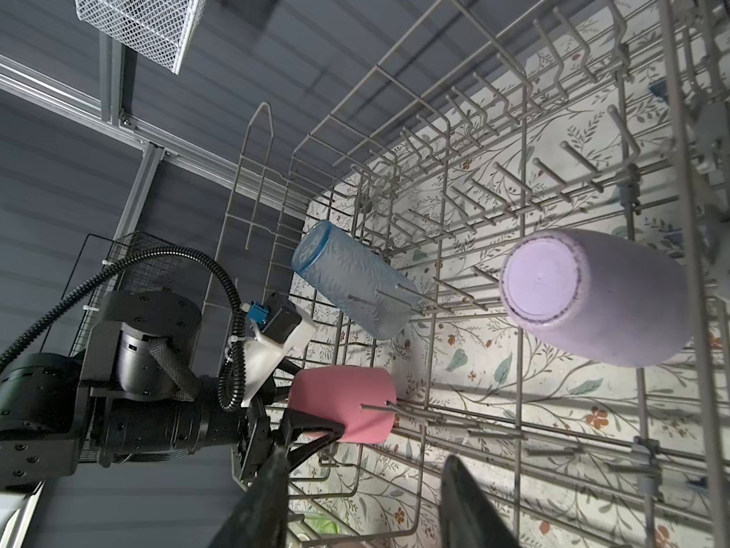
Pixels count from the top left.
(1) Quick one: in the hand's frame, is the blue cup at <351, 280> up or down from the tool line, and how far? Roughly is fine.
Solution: Down by 4 inches.
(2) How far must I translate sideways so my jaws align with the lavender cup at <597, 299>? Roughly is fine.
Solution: Right by 4 inches.
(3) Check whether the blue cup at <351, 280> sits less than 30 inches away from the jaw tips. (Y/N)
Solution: Y.
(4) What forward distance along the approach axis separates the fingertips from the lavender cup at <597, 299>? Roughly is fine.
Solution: 3 inches.
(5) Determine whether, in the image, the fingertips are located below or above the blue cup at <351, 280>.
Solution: Below.
